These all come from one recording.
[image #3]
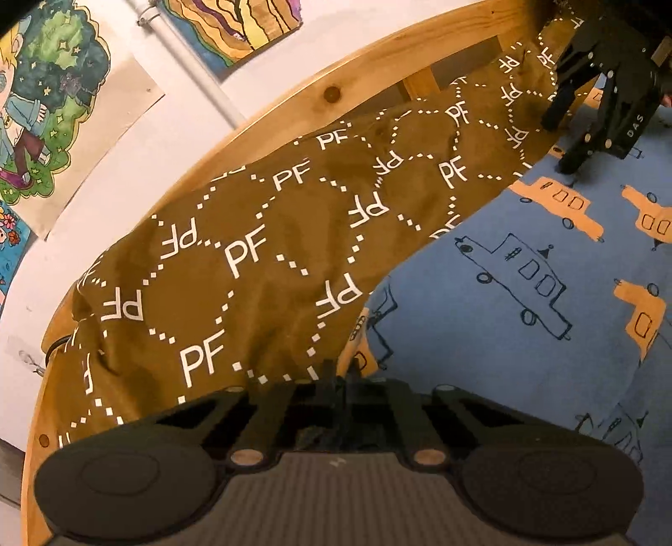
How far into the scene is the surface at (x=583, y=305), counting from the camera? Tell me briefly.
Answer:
0.153 metres, roughly.
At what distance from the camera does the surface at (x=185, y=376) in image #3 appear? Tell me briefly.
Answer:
Looks like 0.162 metres.
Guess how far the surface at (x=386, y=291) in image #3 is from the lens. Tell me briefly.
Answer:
The depth is 0.190 metres.
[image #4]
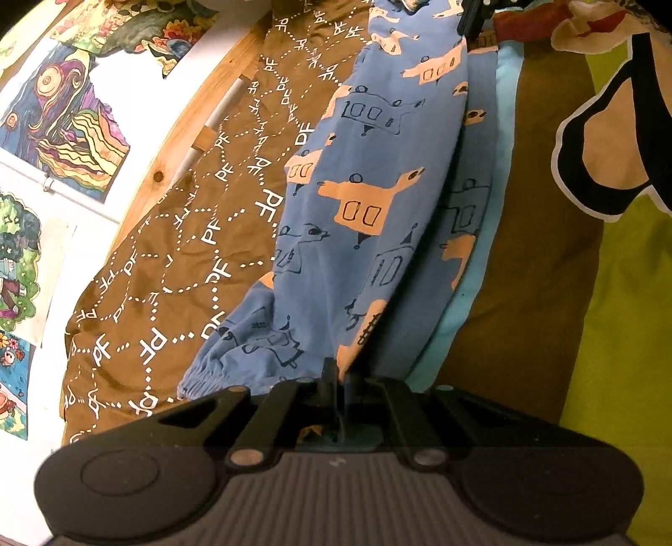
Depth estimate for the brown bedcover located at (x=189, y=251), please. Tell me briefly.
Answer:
About 0.334 metres from the camera.
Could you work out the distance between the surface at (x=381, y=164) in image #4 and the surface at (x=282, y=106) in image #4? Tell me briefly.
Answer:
I get 0.294 metres.
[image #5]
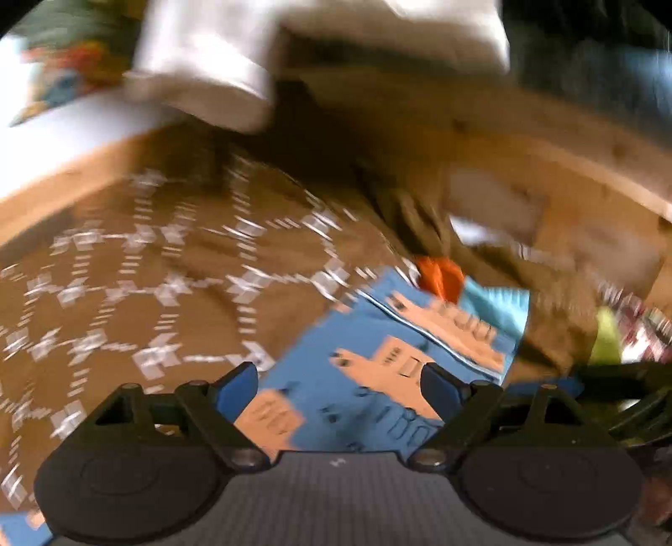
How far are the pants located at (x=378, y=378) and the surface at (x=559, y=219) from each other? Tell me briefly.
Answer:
I'd say 0.313 metres.
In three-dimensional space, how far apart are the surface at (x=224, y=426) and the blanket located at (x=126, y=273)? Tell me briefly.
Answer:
Best guess: 0.278 metres.
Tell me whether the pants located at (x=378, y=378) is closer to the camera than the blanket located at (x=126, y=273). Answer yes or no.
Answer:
yes
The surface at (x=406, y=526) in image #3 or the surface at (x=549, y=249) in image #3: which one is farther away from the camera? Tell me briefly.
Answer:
The more distant is the surface at (x=549, y=249) in image #3.
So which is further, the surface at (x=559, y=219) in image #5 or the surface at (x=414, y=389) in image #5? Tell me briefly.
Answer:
I think the surface at (x=559, y=219) in image #5.
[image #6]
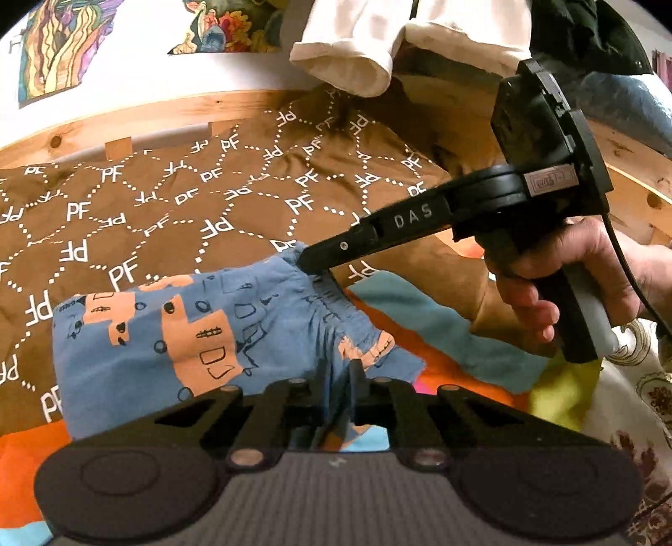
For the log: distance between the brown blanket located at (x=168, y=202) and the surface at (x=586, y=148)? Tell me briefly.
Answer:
It's about 0.416 metres.
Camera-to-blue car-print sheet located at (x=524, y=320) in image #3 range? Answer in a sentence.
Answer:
The camera is 0.167 metres from the blue car-print sheet located at (x=524, y=320) in image #3.
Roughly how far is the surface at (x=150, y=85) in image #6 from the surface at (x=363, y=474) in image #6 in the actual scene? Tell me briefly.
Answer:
They're about 0.616 metres apart.
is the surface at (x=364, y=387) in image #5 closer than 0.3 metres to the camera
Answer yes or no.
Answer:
yes
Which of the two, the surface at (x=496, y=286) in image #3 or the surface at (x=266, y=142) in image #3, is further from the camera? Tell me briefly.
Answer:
The surface at (x=266, y=142) in image #3 is further away.
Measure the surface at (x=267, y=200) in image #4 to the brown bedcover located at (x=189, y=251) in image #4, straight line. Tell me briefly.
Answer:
0.111 metres
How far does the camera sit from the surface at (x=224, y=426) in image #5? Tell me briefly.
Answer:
Somewhere near 0.072 metres.
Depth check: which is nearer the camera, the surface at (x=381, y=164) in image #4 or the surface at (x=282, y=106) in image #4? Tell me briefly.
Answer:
That's the surface at (x=381, y=164) in image #4.
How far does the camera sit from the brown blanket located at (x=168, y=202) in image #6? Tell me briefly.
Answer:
Depth: 0.343 metres.
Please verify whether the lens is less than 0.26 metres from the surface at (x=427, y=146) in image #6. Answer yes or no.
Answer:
no
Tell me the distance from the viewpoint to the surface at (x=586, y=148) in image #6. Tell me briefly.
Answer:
Approximately 0.103 metres.
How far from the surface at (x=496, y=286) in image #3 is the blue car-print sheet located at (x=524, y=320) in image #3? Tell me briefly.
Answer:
Best guess: 0.029 metres.
